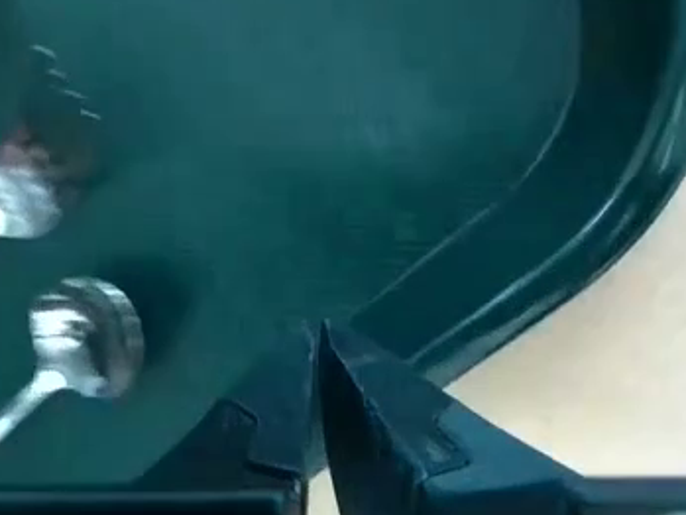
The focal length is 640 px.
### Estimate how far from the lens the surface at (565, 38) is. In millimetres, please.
154mm.

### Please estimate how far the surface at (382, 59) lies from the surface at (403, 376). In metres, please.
0.103m.

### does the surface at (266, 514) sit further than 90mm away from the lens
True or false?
False.

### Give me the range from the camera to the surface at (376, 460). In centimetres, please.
7.3cm.

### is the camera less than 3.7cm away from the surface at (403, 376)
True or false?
False.

